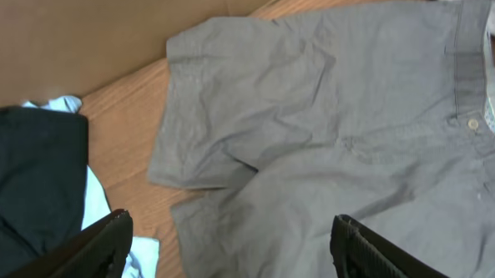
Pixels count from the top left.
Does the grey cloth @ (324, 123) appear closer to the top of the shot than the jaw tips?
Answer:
Yes.
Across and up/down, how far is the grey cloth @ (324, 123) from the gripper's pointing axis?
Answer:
Go 5.6 inches right and 4.2 inches down.
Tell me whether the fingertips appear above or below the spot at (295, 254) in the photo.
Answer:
The fingertips appear above the spot at (295, 254) in the photo.
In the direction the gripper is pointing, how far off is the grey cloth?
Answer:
12.4 inches more.
